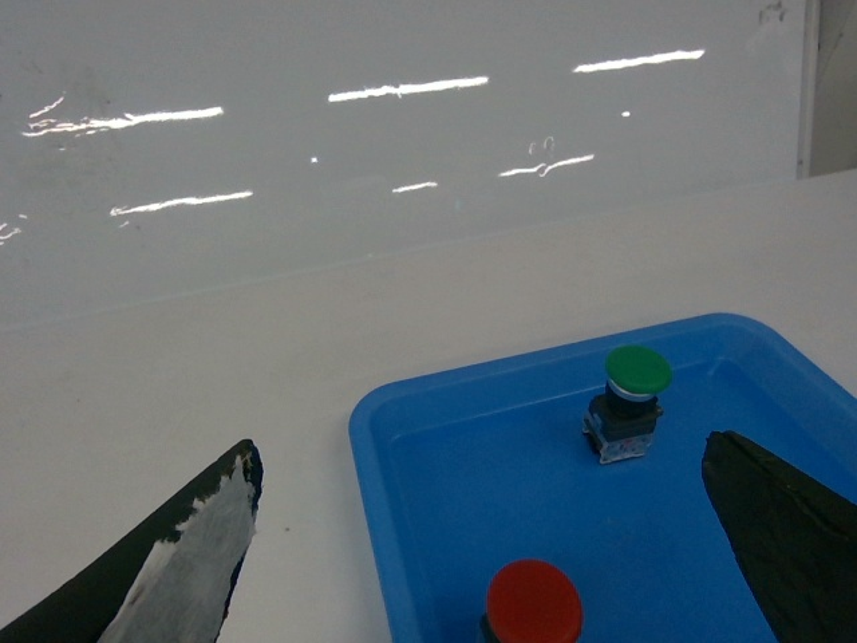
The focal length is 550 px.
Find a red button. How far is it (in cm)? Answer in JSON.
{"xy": [533, 602], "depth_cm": 21.3}
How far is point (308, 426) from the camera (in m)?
0.381
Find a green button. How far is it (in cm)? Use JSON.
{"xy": [638, 369], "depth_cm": 31.1}
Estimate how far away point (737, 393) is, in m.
0.400
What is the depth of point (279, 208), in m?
0.518
